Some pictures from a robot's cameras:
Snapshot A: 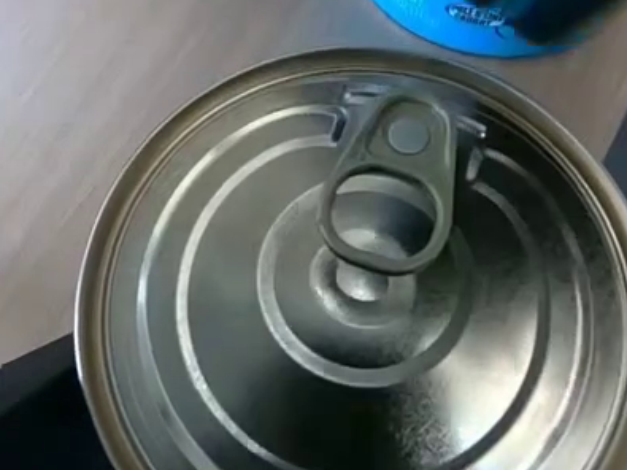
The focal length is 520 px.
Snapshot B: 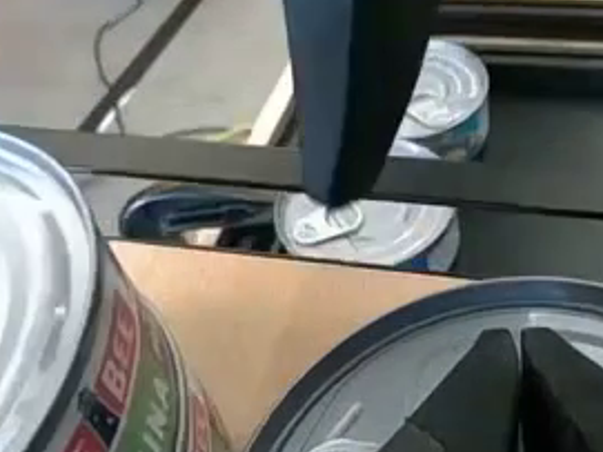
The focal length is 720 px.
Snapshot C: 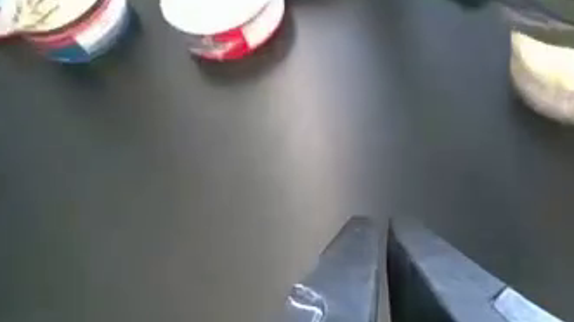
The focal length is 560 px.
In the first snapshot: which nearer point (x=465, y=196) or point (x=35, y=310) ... Point (x=465, y=196).
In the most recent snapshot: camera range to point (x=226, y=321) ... 32.6 cm.
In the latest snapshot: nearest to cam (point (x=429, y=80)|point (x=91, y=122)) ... Point (x=429, y=80).
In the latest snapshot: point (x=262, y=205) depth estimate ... 35.7 cm.
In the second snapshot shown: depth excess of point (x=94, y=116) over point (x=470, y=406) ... 170.3 cm.
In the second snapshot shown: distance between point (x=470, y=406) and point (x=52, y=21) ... 220.7 cm.
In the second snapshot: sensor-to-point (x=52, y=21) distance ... 210.3 cm.
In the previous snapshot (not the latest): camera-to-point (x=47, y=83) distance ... 191.2 cm.
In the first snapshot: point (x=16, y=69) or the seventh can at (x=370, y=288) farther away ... Point (x=16, y=69).
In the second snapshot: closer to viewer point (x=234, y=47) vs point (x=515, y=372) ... Point (x=515, y=372).
